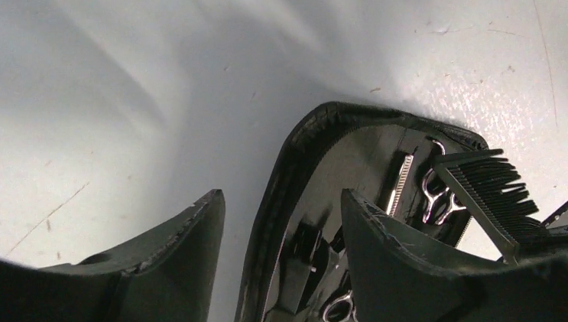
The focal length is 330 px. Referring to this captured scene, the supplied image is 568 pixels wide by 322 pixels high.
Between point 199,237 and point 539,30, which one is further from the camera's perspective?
point 539,30

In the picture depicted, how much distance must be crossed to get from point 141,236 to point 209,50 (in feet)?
0.327

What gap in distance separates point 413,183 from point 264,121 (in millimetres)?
120

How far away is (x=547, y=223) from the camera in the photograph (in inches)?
12.75

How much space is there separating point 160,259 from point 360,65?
0.155 meters

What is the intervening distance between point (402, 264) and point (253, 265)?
0.106 meters

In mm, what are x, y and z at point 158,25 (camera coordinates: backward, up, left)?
(-146, 61, 56)

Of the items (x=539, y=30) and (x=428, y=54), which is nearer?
(x=428, y=54)

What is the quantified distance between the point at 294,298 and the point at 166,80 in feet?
0.445

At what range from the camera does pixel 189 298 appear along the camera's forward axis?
0.094 m

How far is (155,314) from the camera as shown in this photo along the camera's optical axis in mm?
70

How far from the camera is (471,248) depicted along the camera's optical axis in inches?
11.84

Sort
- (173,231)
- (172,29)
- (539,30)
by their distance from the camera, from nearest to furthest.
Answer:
(173,231), (172,29), (539,30)

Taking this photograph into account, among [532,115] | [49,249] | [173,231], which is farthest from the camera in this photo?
[532,115]

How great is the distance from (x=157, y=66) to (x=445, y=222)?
0.746ft

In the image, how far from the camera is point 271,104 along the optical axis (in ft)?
0.588

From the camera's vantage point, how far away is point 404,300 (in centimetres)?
6.9

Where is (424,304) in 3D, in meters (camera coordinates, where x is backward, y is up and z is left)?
(-0.060, -0.026, -0.026)

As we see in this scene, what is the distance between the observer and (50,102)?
14.5 cm

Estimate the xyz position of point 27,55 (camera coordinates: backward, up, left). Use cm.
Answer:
(-13.5, 4.4, 10.7)

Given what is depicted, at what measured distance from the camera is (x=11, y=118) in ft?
0.469

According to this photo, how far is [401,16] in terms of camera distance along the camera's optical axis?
0.183m

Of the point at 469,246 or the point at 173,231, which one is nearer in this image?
the point at 173,231
